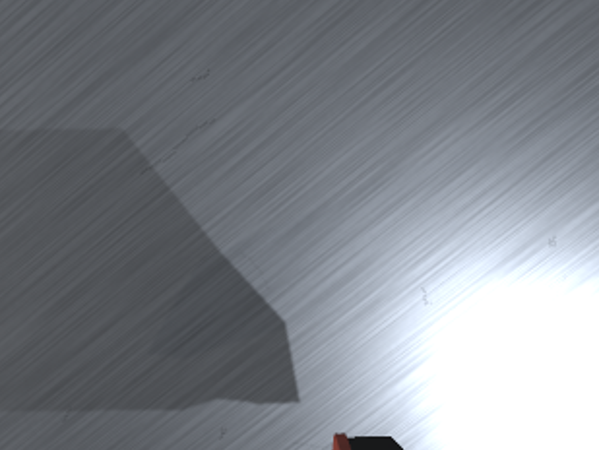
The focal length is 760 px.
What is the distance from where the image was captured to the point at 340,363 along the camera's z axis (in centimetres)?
11.8

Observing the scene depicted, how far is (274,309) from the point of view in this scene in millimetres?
114

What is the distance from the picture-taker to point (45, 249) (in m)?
0.105

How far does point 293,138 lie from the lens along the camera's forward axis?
109mm
